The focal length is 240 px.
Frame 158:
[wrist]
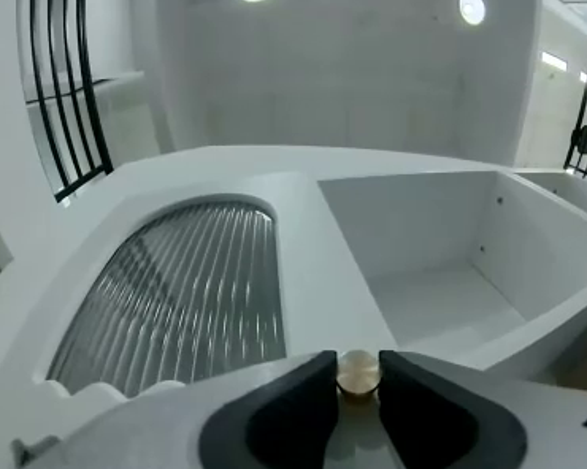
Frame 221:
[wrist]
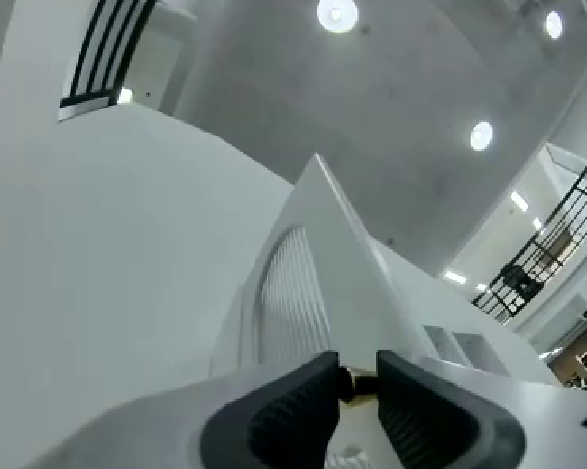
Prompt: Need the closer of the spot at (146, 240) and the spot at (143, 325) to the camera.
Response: The spot at (143, 325)

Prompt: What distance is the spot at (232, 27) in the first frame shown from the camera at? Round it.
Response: 3.2 m

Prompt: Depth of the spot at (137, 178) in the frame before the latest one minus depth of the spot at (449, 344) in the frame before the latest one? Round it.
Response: 1.2 m

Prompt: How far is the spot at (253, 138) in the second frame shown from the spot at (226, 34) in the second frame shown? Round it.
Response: 1.8 m

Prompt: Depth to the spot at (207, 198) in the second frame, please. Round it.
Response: 1.2 m

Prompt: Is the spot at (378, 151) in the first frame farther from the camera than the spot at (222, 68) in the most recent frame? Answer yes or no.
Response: No

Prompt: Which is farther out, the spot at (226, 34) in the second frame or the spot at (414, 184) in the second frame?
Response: The spot at (414, 184) in the second frame

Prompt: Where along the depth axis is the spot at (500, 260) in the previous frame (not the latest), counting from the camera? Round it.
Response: 0.4 m

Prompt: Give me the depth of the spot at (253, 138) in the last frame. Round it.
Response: 4.3 m

